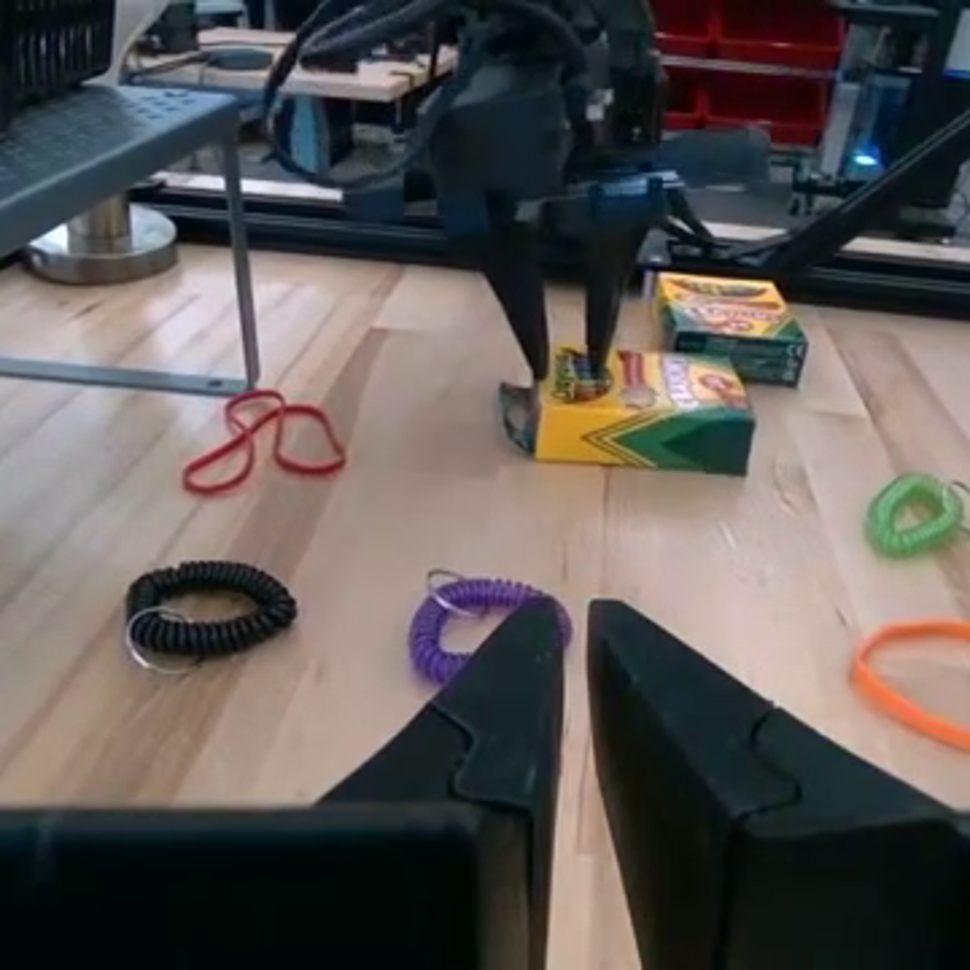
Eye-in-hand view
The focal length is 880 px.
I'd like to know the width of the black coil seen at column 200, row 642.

5.4 cm

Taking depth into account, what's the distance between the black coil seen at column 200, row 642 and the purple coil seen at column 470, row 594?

9.0 cm

